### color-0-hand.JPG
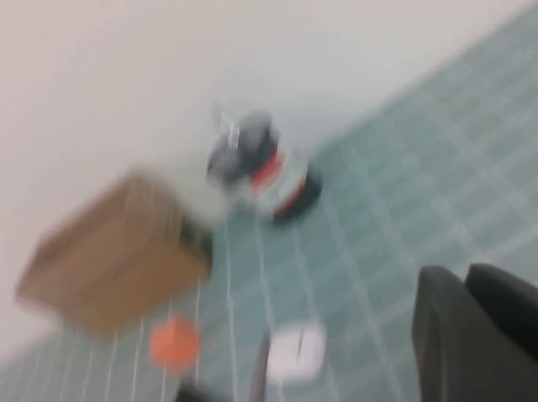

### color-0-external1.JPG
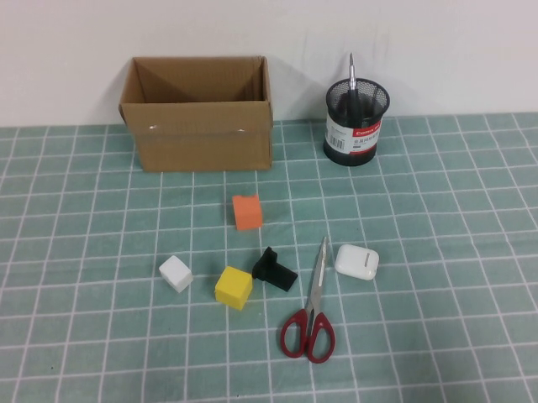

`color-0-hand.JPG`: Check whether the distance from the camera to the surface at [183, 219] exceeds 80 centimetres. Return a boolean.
False
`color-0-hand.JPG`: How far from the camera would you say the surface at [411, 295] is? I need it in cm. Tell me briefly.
Around 39.1 centimetres.
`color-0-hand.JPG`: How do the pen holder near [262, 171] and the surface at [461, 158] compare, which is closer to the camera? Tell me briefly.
The closer one is the surface at [461, 158].
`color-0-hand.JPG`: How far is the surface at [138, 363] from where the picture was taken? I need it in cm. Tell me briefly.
The camera is 55.3 centimetres from the surface at [138, 363].
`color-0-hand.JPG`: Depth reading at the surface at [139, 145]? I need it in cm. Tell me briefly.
Depth: 61.9 centimetres.
